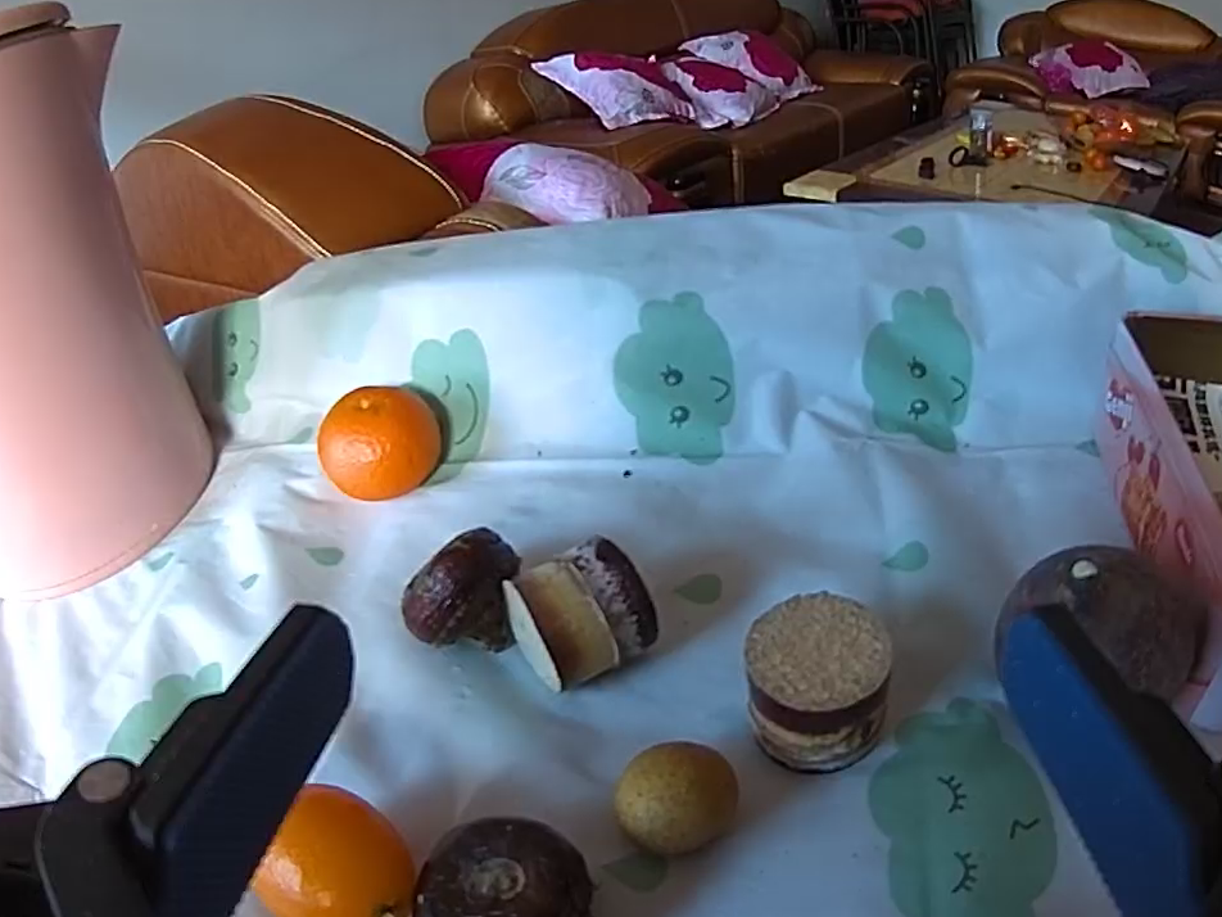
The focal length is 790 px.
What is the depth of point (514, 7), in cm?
266.9
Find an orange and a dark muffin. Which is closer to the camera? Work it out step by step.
Orange: at (380, 442), depth ≈ 27.0 cm
Dark muffin: at (502, 898), depth ≈ 12.4 cm
Comparison: 12.4 < 27.0
Closer to the camera: dark muffin
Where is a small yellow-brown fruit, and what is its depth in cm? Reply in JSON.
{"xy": [675, 798], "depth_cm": 14.8}
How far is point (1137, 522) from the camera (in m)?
0.214
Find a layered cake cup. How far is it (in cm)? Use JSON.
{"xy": [817, 682], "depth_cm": 16.2}
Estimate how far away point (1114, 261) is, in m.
0.281
